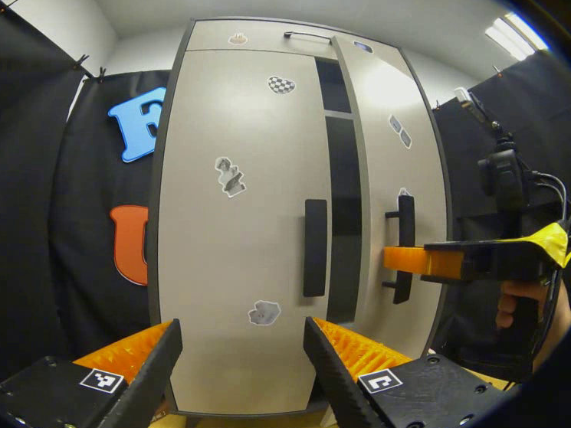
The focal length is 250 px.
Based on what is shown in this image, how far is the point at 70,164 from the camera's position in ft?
2.006

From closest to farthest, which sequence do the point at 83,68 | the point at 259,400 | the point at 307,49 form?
the point at 259,400 < the point at 307,49 < the point at 83,68

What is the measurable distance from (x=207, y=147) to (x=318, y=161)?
0.538ft

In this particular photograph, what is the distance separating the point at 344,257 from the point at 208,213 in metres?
0.209

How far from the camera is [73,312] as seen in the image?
1.825 feet

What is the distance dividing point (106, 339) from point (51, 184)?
0.664 meters

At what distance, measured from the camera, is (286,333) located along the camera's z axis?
0.325m

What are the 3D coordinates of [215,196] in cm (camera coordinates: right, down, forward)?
(-9.3, -2.7, 31.9)

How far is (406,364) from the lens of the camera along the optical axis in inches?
2.97

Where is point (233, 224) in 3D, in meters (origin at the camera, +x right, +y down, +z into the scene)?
(-0.069, 0.016, 0.322)

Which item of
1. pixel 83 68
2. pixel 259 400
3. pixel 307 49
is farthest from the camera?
pixel 83 68

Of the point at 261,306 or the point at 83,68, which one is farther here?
the point at 83,68

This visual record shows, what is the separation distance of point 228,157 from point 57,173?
783 millimetres

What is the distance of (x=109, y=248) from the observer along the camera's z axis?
0.637m

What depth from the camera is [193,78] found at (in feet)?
1.076

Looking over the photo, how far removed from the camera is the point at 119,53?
737 millimetres

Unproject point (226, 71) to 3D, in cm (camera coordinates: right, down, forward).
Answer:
(-9.1, -27.7, 34.4)

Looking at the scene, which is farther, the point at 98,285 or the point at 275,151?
the point at 98,285

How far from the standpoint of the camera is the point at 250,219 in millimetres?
328

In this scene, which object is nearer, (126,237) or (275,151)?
(275,151)

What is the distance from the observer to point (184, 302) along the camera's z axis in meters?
0.298

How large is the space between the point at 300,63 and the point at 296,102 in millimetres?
114

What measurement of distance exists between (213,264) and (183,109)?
26.5 cm
